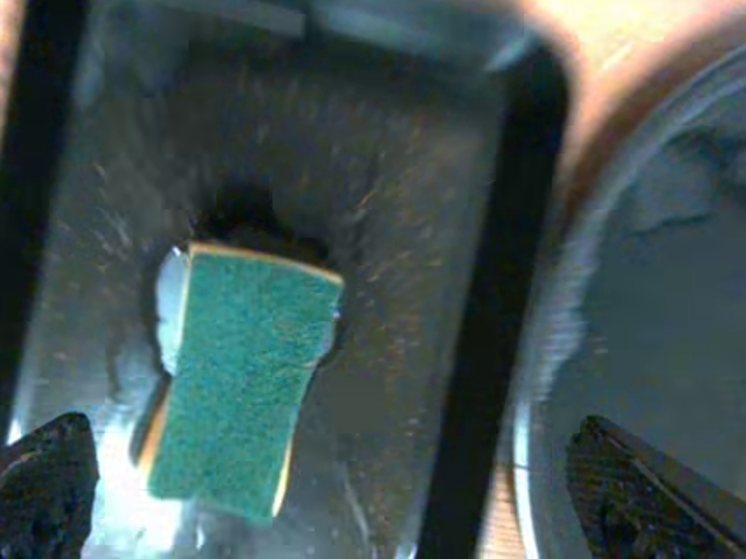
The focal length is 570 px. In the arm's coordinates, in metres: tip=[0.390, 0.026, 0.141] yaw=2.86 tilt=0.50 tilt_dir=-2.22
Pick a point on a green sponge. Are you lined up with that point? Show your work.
Green sponge: at (241, 374)
Spot straight below the gripper: (270, 342)
Gap right in the image ≈ -0.010 m
Gap up in the image ≈ -0.012 m
Image right, in the arm's axes = (cos(yaw), sin(yaw)) = (cos(2.86), sin(2.86)) = (-0.961, 0.278)
Image up, in the arm's axes = (-sin(yaw), cos(yaw)) = (-0.278, -0.961)
Move = gap right · image right + gap up · image up = -0.010 · (-0.961, 0.278) + (-0.012) · (-0.278, -0.961) = (0.013, 0.009) m
New position = tip + move = (0.390, 0.026) + (0.013, 0.009) = (0.403, 0.035) m
Distance to move = √(0.013² + 0.009²) = 0.016 m
Lined up (within 0.02 m)? 0.016 < 0.02, so yes
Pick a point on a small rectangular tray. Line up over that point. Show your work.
Small rectangular tray: at (14, 245)
Spot straight below the gripper: (270, 342)
Gap right in the image ≈ -0.089 m
Gap up in the image ≈ 0.033 m
Image right, in the arm's axes = (cos(yaw), sin(yaw)) = (cos(2.86), sin(2.86)) = (-0.961, 0.278)
Image up, in the arm's axes = (-sin(yaw), cos(yaw)) = (-0.278, -0.961)
Move = gap right · image right + gap up · image up = -0.089 · (-0.961, 0.278) + 0.033 · (-0.278, -0.961) = (0.076, -0.056) m
New position = tip + move = (0.390, 0.026) + (0.076, -0.056) = (0.466, -0.030) m
Distance to move = √(0.076² + (-0.056)²) = 0.094 m
Already lined up (within 0.02 m)? 0.094 ≥ 0.02, so no
